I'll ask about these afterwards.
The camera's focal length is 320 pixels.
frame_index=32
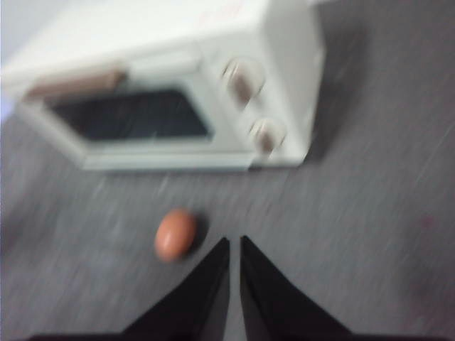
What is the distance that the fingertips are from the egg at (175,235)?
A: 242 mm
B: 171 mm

A

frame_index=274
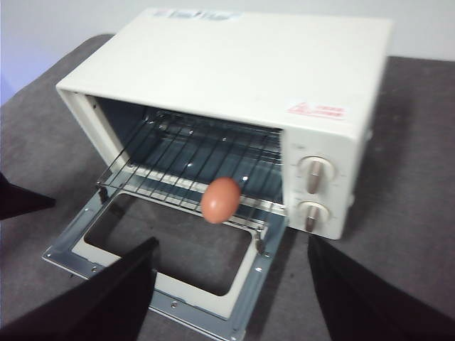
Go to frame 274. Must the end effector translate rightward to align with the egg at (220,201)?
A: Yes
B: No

B

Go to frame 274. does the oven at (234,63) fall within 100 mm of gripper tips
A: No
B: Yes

A

